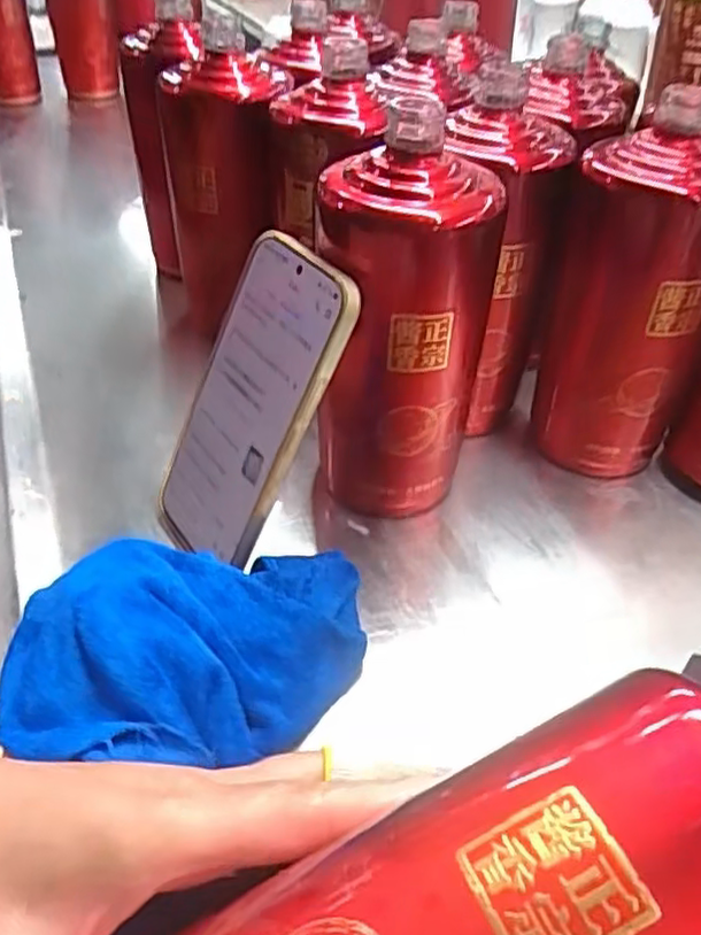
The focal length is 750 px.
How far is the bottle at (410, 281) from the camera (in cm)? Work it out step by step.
Edges: (408, 96), (408, 517)
Physical size across the view ≈ 20.8 cm
Size in pixels = 517 − 96 = 421 px
Depth = focal length × physical size / size in pixels = 750 × 20.8 / 421 = 37.1 cm
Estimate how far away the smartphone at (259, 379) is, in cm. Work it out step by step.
Edges: (311, 250), (190, 551)
Physical size across the view ≈ 15.4 cm
Size in pixels = √((311 − 190)² + (551 − 250)²) = 324 px
Depth = focal length × physical size / size in pixels = 750 × 15.4 / 324 = 35.6 cm
